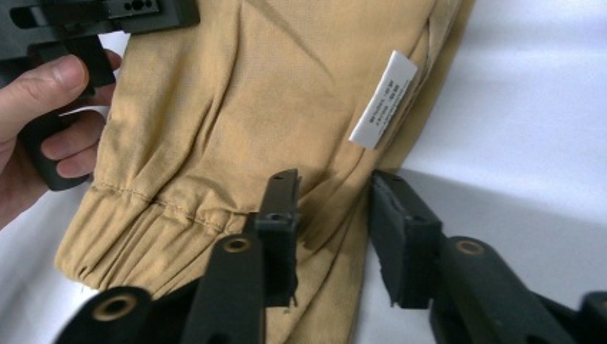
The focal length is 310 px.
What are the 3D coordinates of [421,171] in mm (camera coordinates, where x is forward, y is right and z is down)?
(107, 41, 0)

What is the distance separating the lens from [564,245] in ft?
0.270

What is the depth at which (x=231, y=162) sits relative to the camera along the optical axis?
124 millimetres

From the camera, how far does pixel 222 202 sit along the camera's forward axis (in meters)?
0.102

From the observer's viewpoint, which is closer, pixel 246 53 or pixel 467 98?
pixel 467 98

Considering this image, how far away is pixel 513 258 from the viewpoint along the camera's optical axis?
0.287 feet

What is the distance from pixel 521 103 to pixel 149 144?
14.4 cm

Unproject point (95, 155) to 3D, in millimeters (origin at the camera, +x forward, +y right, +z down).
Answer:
(196, -132, -10)

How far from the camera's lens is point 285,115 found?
11.9 cm

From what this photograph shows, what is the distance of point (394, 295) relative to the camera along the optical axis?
7.4 centimetres

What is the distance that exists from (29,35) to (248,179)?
116 millimetres

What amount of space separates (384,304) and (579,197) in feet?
0.207

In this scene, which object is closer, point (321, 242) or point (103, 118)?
point (321, 242)

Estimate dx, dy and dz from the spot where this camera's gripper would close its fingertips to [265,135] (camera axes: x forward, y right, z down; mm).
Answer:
(7, -23, -20)

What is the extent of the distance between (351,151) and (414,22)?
0.047m

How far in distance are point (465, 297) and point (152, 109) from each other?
5.61 inches

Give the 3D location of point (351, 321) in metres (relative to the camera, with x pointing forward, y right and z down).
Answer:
(0.103, 0.016, 0.050)

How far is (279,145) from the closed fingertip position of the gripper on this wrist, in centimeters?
2.4

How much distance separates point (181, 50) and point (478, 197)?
0.146 meters

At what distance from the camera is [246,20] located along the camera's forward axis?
0.144 metres

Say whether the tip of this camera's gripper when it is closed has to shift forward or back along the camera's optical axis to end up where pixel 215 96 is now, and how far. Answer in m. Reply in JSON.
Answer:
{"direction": "forward", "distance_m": 0.028}

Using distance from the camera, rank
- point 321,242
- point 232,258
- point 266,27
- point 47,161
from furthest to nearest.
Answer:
1. point 47,161
2. point 266,27
3. point 321,242
4. point 232,258

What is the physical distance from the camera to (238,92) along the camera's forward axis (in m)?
0.137

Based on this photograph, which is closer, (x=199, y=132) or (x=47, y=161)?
(x=199, y=132)

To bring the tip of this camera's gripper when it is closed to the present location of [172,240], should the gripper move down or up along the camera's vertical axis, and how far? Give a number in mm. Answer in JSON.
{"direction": "down", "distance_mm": 18}

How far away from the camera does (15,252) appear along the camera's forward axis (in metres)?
0.255

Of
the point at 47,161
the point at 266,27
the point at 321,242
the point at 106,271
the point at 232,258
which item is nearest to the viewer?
the point at 232,258
